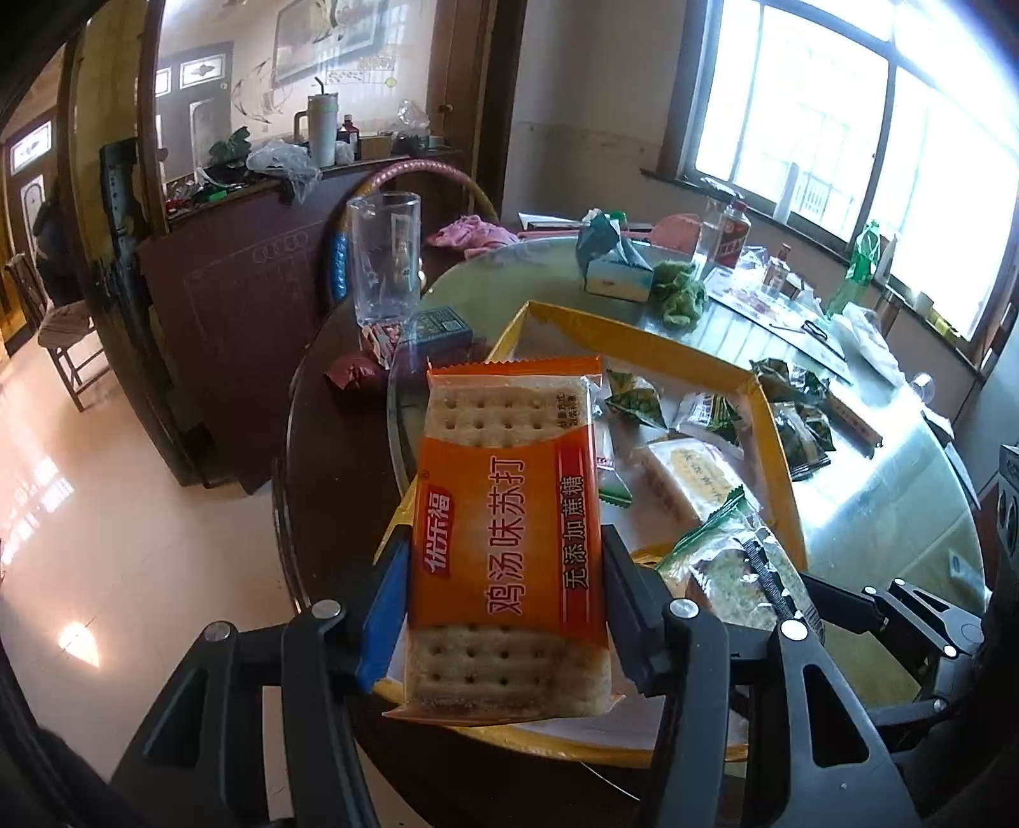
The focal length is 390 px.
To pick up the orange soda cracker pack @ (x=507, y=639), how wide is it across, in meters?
0.052
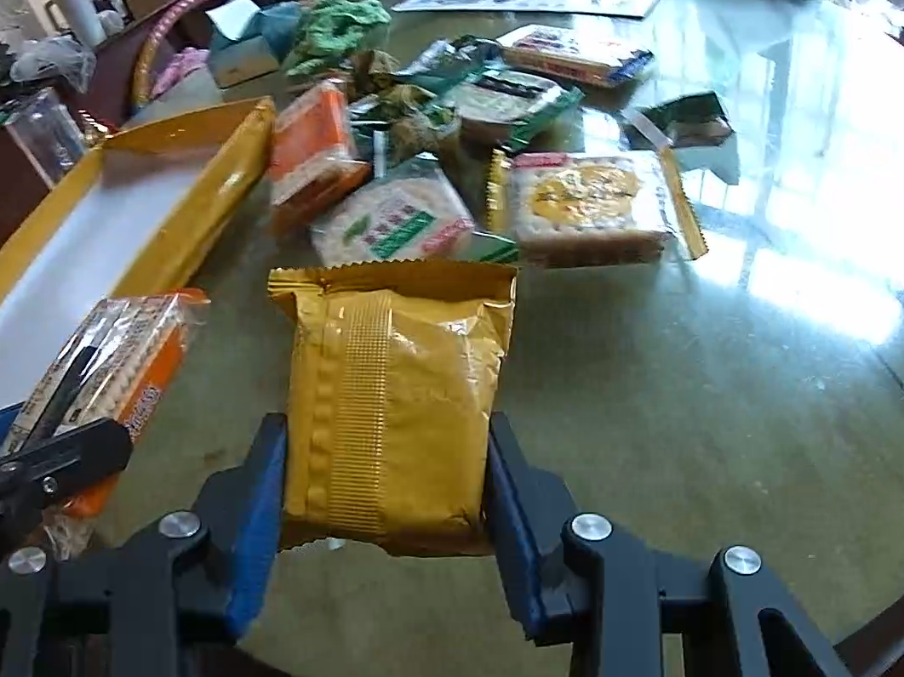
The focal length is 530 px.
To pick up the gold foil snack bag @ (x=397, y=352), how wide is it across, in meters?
0.043
